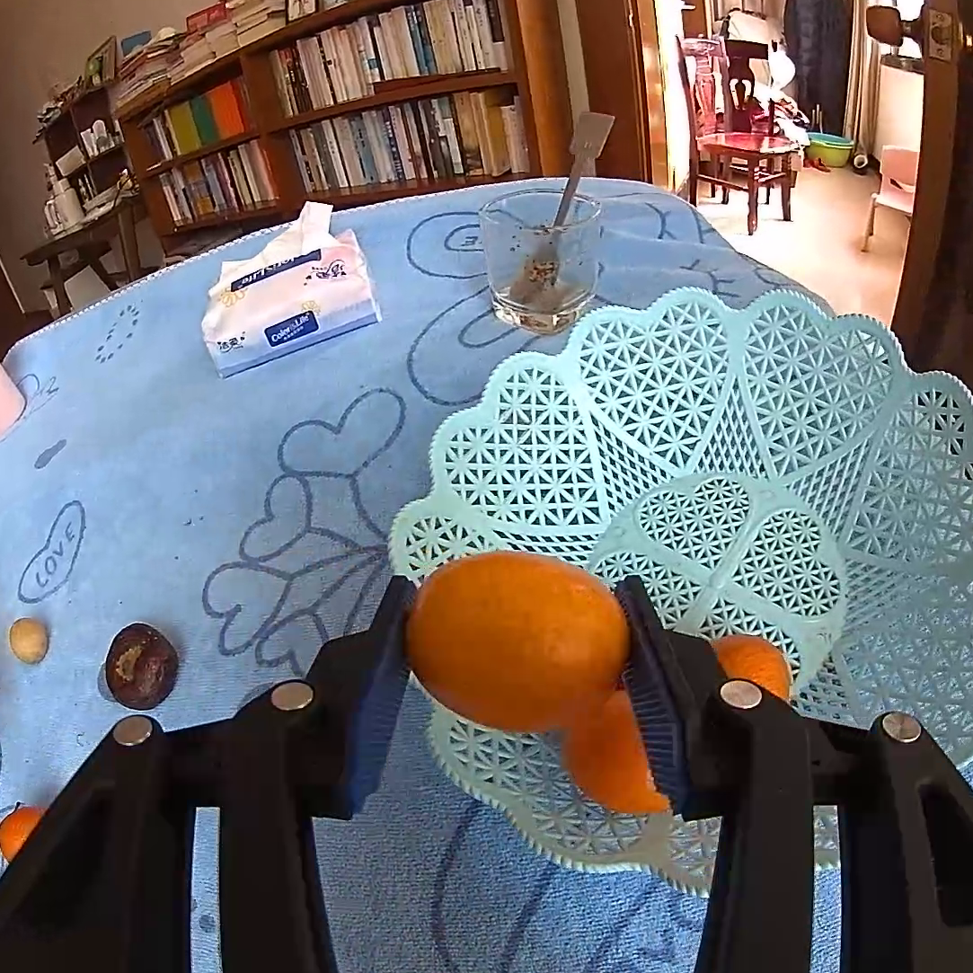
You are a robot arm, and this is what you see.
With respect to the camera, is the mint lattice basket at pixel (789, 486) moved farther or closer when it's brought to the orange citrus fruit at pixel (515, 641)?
closer

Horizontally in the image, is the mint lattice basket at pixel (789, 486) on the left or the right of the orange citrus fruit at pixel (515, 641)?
right

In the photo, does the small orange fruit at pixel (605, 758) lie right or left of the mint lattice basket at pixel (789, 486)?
left

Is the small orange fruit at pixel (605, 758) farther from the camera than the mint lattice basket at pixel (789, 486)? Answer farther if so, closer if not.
closer

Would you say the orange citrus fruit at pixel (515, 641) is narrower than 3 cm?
no

